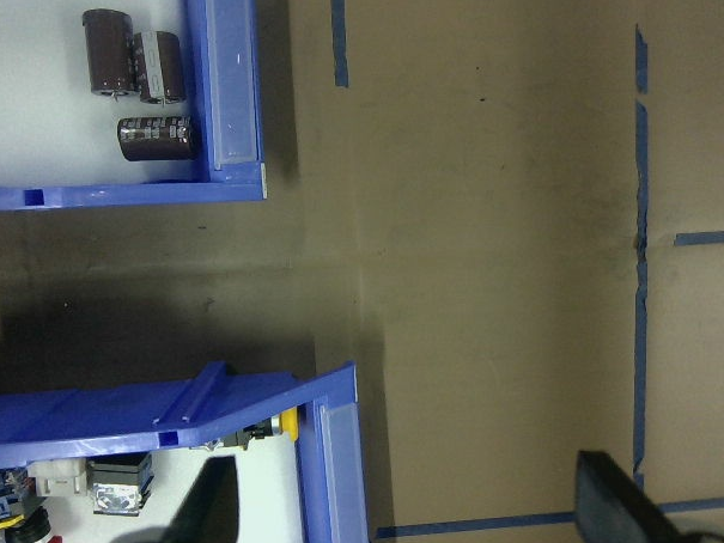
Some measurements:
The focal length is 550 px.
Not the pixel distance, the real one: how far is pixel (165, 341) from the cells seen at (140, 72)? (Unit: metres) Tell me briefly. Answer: roughly 0.204m
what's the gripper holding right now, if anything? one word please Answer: nothing
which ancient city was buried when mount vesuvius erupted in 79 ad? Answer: pompeii was buried by that eruption, along with nearby towns like herculaneum.
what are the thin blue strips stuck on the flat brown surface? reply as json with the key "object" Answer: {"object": "tape"}
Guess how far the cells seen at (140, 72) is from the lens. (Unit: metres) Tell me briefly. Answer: Close to 0.390m.
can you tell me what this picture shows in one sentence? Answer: it's a view from above of a brown surface marked with blue tape, with two blue bins on the left holding dark cylindrical parts and various small components, and dark gripper fingers at the bottom edge.
